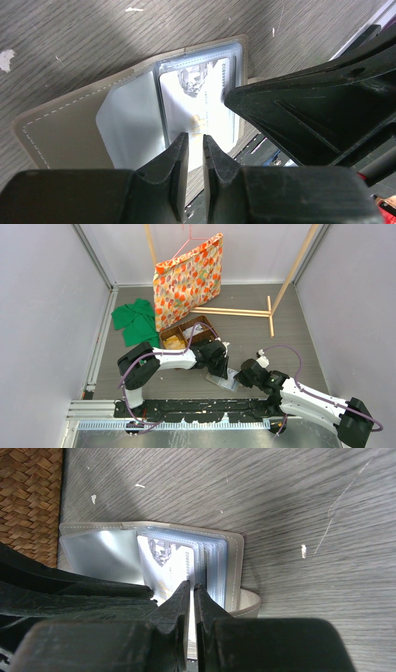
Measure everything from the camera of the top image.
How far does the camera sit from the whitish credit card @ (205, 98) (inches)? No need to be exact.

I'd estimate 6 in.

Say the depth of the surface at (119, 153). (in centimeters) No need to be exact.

Close to 14 cm.

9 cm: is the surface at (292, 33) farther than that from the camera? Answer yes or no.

yes

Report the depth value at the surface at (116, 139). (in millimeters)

Somewhere near 133 mm.

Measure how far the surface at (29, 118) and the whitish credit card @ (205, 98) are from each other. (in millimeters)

109 mm

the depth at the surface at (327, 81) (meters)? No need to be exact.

0.11 m.

